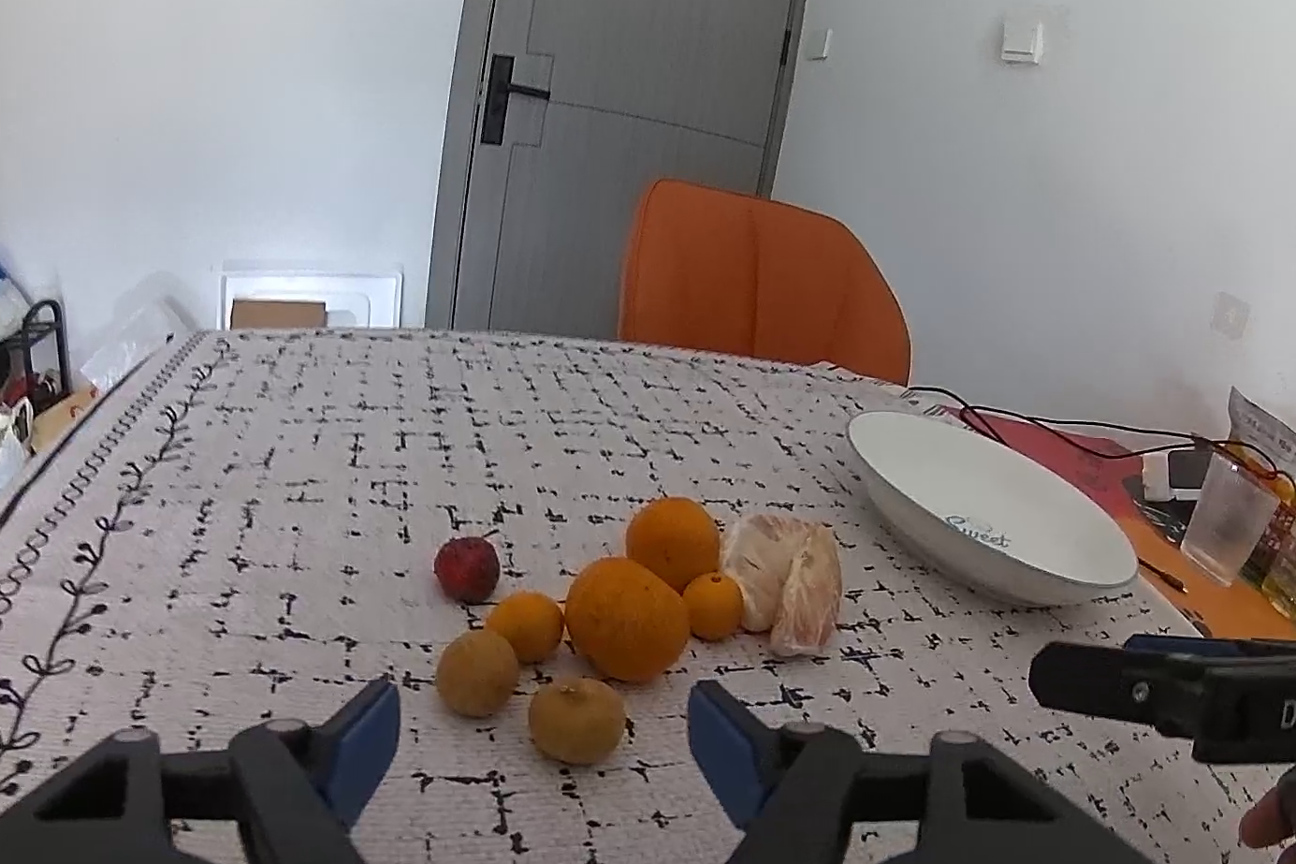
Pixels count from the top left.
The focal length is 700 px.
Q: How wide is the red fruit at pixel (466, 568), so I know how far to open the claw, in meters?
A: Around 0.025 m
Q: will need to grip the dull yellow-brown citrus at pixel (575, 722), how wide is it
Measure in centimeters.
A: Around 2.9 cm
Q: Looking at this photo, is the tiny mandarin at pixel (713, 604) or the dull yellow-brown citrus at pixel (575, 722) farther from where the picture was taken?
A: The tiny mandarin
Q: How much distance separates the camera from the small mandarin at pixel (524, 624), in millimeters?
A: Around 227 mm
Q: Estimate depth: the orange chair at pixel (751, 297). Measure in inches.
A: Around 34.9 in
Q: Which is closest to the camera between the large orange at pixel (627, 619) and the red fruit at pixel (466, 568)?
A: The large orange
